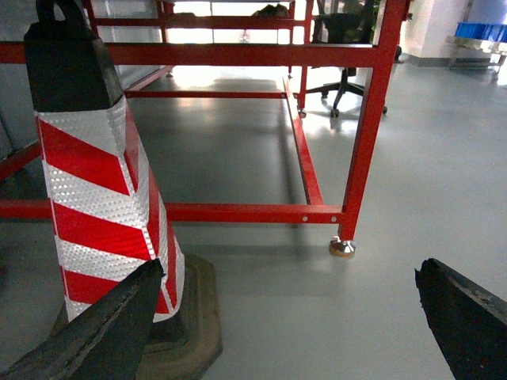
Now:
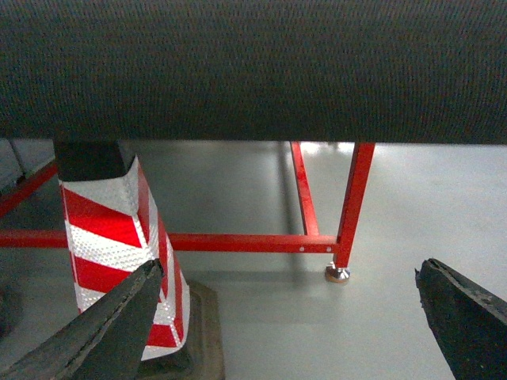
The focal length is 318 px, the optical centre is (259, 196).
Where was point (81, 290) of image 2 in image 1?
[62, 244]
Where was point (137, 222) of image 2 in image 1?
[124, 165]
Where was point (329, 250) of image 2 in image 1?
[334, 220]
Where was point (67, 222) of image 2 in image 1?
[45, 161]
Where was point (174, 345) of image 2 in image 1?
[167, 311]
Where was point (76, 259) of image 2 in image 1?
[55, 206]
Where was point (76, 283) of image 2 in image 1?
[56, 236]
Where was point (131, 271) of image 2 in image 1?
[118, 222]
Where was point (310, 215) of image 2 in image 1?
[313, 187]
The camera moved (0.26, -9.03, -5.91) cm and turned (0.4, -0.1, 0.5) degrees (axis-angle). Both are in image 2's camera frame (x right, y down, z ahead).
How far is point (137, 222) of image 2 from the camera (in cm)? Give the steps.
In image 1: (124, 165)
Lens distortion: small
Corrected for the turn = (124, 165) rotated by (-0.4, 0.1, -0.5) degrees = (124, 168)
Parallax in y = 168 - 222 = -54 px
Pixels from centre = 168 - 196 = -28 px
Depth = (focal length * move down - pixels from centre * move ahead) / parallax = (318 * (-9.03) - (-28) * (-5.91)) / (-54) = (-2871.54 - 165.48) / (-54) = -3037.02 / (-54) = 56.2 cm
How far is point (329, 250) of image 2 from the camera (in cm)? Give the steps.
In image 1: (334, 220)
Lens distortion: small
Corrected for the turn = (334, 220) rotated by (-0.4, 0.1, -0.5) degrees = (335, 222)
Parallax in y = 222 - 250 = -28 px
Pixels from centre = 222 - 196 = 26 px
Depth = (focal length * move down - pixels from centre * move ahead) / parallax = (318 * (-9.03) - 26 * (-5.91)) / (-28) = (-2871.54 - (-153.66)) / (-28) = -2717.88 / (-28) = 97.1 cm
